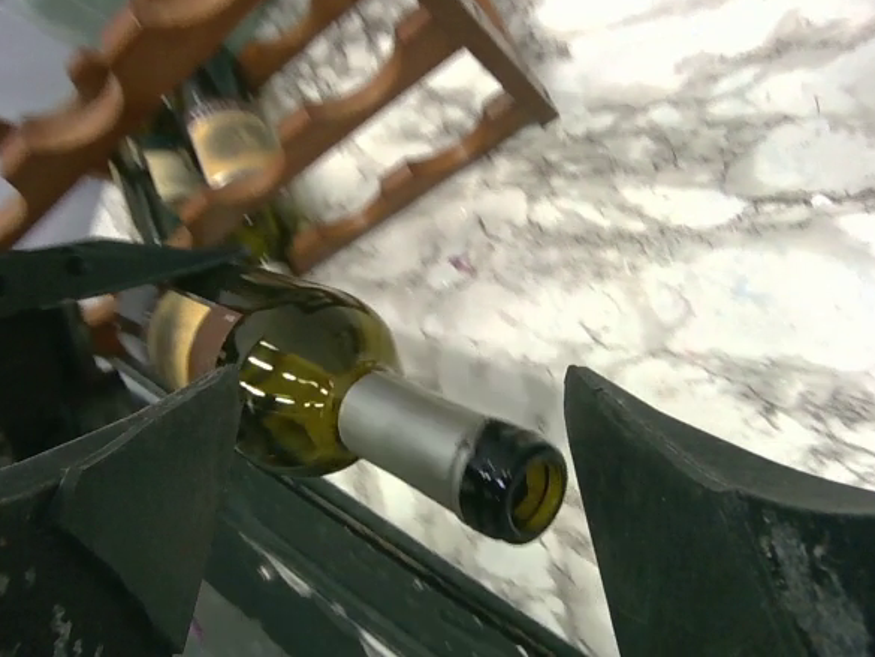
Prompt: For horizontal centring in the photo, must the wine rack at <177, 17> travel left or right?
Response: right

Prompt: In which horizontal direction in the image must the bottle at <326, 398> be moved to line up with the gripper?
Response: right

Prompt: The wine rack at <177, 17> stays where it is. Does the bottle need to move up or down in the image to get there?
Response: up

